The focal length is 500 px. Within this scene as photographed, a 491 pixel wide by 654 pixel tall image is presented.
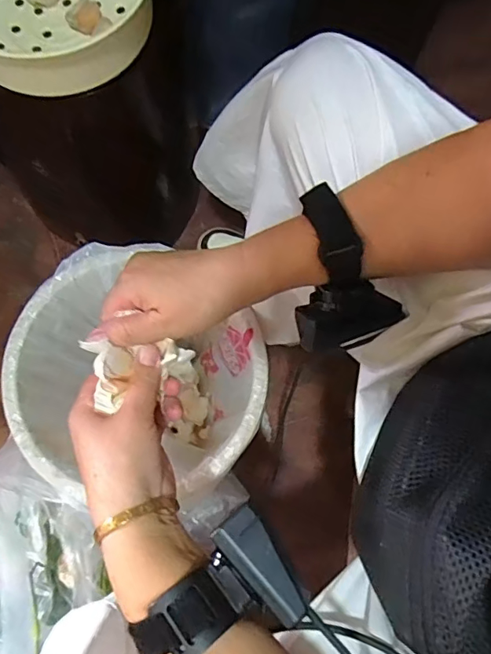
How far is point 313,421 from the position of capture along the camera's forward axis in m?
0.775

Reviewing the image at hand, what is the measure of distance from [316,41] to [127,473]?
0.340 m

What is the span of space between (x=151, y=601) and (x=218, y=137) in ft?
1.471

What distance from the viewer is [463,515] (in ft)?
0.860

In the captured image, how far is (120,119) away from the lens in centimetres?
56.0

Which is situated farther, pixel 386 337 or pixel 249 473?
pixel 249 473

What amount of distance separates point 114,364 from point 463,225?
23.9cm

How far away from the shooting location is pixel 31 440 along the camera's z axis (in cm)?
49.1

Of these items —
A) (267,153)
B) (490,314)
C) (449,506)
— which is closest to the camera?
(449,506)

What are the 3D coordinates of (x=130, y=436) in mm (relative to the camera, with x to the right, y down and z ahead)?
(-70, 67, 295)

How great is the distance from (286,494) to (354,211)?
50.9 centimetres

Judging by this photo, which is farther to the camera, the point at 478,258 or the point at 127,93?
the point at 127,93

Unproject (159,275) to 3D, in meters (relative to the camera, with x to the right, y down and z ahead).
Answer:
(-0.058, -0.035, 0.332)

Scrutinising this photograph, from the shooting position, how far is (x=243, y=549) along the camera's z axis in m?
0.282

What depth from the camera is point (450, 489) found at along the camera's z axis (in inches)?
10.71

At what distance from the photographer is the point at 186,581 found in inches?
10.49

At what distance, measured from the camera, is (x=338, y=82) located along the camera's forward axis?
14.38 inches

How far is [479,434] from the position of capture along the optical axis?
29.2cm

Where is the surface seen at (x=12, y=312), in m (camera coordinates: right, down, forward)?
(-0.376, -0.024, 0.784)

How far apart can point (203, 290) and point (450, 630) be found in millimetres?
233

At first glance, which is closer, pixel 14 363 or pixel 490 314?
pixel 490 314

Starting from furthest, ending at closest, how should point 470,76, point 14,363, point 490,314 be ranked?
point 470,76, point 14,363, point 490,314

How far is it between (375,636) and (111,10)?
0.586m
